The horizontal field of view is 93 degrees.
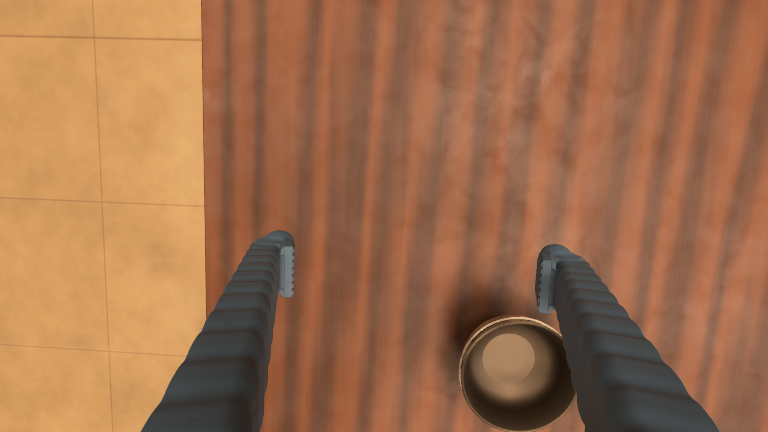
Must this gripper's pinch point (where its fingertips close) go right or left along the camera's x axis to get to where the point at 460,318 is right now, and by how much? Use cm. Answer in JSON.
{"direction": "right", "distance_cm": 5.8}

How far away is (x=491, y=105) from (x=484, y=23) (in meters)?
0.079

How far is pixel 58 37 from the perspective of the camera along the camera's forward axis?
123.4 centimetres

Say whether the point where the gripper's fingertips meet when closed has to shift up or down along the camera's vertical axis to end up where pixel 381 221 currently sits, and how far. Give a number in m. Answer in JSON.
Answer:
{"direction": "up", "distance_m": 0.035}

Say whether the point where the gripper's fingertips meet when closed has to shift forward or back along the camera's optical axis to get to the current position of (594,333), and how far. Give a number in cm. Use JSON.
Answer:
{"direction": "back", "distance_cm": 16.3}

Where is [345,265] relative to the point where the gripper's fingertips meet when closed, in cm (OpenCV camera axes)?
(-6.5, 1.3, 9.4)

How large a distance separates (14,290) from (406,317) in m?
1.679

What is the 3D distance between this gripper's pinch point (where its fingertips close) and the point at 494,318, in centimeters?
12.4

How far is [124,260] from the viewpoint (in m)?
1.308

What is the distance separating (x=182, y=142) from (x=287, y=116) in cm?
106.1

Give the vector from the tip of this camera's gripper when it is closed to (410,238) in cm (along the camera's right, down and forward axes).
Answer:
(0.4, -1.7, 8.8)

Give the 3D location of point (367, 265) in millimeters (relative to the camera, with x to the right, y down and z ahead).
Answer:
(-18, 53, 393)

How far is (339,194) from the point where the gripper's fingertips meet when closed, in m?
0.128

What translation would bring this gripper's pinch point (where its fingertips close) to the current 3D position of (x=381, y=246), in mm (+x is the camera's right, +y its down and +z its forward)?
(-26, -8, 90)

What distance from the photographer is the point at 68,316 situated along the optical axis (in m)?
1.343

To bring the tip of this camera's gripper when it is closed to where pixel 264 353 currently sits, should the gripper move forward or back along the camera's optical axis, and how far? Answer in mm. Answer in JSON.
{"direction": "back", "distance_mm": 176}

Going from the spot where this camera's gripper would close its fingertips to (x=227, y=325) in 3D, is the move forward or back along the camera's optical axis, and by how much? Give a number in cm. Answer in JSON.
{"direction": "back", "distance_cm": 17.0}

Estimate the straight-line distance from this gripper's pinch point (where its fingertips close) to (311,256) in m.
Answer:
0.140

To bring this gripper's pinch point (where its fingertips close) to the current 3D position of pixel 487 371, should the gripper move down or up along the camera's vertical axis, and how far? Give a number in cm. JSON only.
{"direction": "down", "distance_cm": 12.2}

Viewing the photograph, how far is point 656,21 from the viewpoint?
0.352 m
